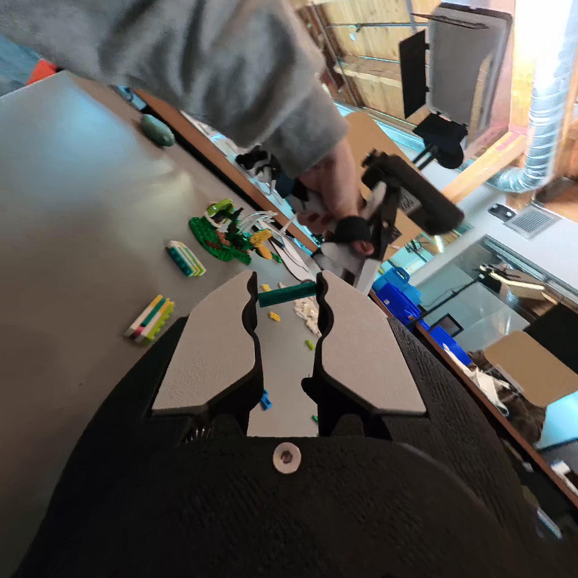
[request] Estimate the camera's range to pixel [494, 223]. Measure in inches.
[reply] Its depth is about 138.4in.
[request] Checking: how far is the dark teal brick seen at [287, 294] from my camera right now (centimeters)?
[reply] The dark teal brick seen at [287, 294] sits about 13.1cm away.
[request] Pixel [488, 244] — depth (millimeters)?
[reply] It's roughly 3576mm from the lens.
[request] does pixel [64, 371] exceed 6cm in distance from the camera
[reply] Yes.
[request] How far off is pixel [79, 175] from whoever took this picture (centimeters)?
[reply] Somewhere near 21.4cm.
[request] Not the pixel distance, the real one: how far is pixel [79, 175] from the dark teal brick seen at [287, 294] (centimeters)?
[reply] 22.6cm or so.
